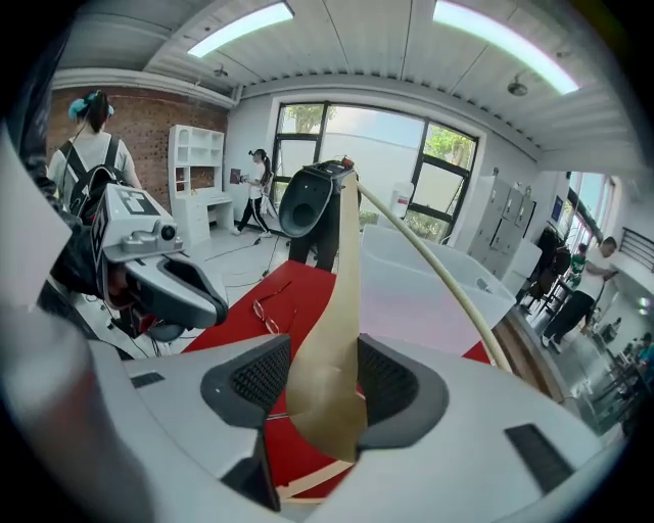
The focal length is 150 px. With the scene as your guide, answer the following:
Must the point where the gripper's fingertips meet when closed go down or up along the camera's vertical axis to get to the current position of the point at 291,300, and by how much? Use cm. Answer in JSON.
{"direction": "down", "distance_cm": 7.9}

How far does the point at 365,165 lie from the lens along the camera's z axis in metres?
2.45

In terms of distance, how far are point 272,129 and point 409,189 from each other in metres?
2.72

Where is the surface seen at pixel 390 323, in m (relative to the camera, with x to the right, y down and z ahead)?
(0.131, 0.128, 0.281)

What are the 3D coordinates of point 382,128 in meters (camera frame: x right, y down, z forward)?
(0.986, -2.229, 2.090)

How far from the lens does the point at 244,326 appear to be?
35.0 cm

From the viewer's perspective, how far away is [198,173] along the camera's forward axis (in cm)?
225.4

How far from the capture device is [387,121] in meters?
2.01

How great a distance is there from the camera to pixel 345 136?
2313 mm

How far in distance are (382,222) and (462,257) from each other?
1839 millimetres

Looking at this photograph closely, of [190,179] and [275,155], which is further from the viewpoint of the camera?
[275,155]

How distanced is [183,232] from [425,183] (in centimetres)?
428.2

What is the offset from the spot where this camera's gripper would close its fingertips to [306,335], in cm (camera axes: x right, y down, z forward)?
(-4.0, 14.0, 25.8)

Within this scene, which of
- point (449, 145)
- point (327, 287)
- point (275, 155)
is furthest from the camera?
point (275, 155)

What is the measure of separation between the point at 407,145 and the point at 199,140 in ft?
11.89

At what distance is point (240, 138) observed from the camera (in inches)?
97.12

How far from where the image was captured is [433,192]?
2.31 metres

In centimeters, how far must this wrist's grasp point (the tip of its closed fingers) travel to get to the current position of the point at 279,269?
53.5

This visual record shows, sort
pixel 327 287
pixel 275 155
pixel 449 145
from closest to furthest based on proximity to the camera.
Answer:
1. pixel 327 287
2. pixel 449 145
3. pixel 275 155

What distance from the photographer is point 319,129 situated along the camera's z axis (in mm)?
2334

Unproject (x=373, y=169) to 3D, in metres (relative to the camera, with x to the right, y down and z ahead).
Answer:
(0.851, -1.571, 2.428)

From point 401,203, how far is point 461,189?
1.43 m

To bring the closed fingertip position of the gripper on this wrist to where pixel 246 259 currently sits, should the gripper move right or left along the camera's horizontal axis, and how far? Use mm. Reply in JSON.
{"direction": "left", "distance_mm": 1129}

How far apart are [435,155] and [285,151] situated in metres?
2.82

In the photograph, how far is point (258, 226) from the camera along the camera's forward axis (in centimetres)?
320.0

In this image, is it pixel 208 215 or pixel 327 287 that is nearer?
pixel 327 287
